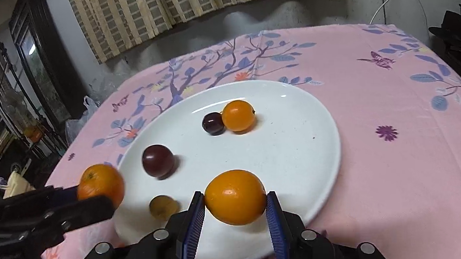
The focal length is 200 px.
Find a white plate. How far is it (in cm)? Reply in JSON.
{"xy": [291, 150], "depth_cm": 20.4}
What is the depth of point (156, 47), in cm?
98.3
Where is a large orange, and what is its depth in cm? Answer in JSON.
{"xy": [235, 195], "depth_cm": 11.0}
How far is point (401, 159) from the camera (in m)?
0.147
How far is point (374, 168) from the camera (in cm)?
15.6
